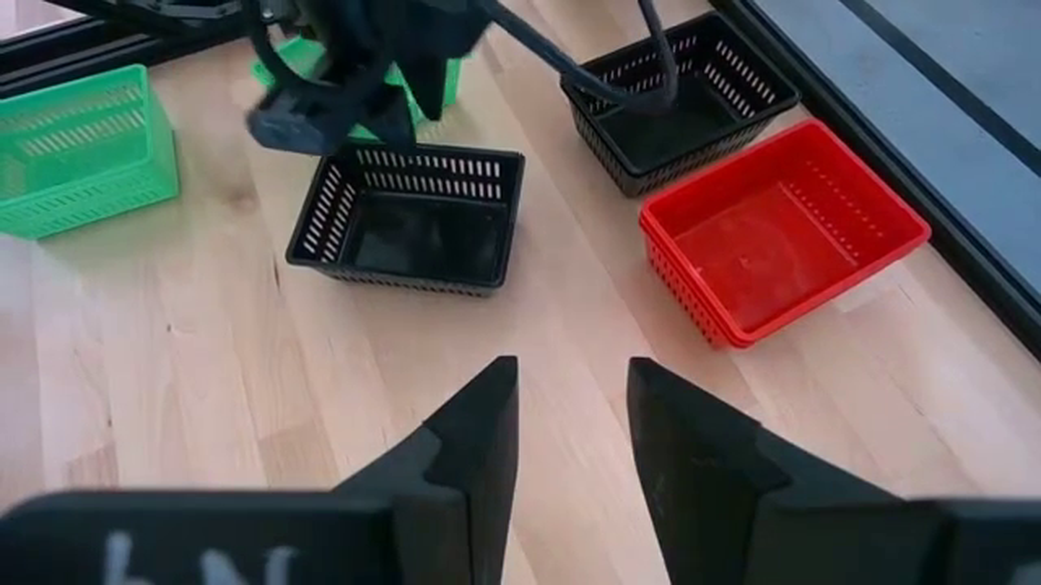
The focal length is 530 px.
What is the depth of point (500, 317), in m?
0.40
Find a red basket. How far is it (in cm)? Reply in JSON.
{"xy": [786, 221], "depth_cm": 41.1}
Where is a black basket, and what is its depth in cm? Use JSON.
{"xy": [648, 147], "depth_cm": 45.5}
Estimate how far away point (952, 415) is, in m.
0.35
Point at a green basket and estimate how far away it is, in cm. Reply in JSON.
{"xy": [88, 160], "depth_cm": 47.8}
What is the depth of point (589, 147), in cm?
46.4
